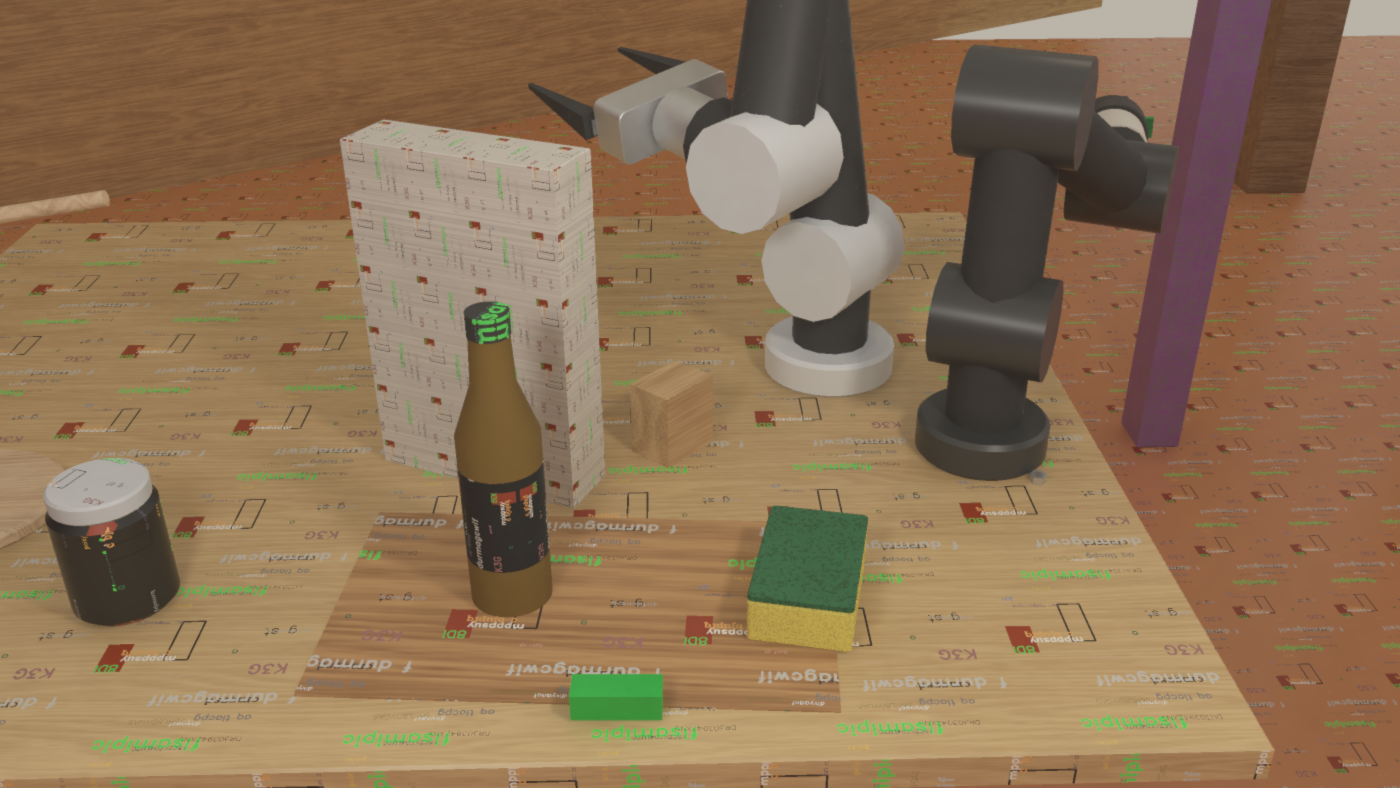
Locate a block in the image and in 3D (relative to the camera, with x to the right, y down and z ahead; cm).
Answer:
(616,697), at (-5.4, 19.6, 82.0)

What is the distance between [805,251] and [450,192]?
1.149 feet

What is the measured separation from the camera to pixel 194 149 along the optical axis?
3.71 metres

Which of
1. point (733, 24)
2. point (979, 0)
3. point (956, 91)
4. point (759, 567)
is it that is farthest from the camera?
point (979, 0)

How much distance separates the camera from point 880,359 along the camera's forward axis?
1211mm

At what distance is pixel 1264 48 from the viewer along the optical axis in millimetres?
3511

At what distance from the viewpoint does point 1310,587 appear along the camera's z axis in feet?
6.68

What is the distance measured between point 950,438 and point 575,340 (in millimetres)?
331

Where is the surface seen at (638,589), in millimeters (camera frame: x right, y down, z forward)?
(-46, 146, 951)

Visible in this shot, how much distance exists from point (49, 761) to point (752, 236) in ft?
3.29

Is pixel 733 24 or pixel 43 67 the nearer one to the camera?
pixel 43 67

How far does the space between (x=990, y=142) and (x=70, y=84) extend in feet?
10.52

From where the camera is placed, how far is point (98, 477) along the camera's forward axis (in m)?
0.90

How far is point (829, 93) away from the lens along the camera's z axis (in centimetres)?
111.1

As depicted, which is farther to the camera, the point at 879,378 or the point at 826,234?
the point at 879,378

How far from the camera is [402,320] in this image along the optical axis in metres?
1.03

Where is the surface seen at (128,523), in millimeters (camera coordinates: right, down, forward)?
(-397, 90, 883)

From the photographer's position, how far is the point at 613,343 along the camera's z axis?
1315 mm
